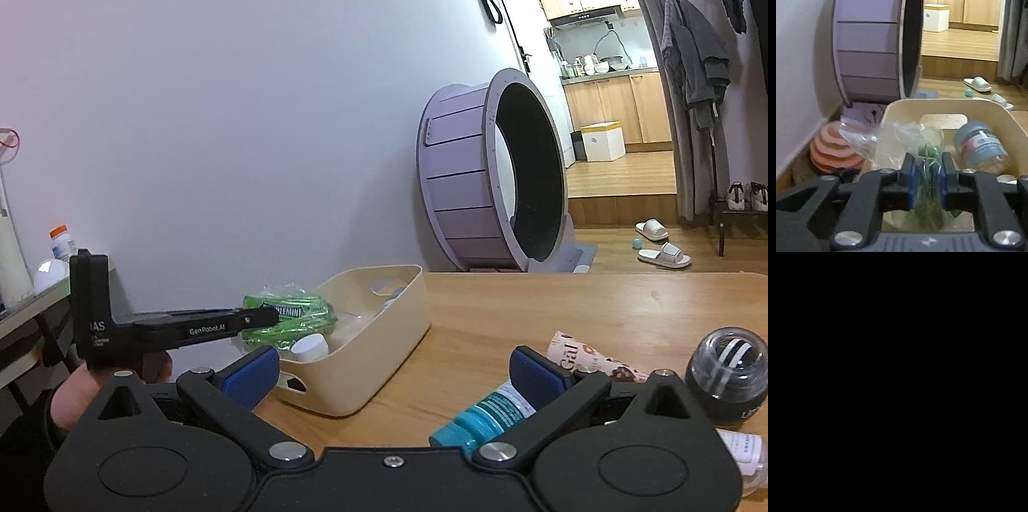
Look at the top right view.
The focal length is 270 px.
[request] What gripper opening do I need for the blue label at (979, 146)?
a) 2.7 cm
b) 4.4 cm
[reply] b) 4.4 cm
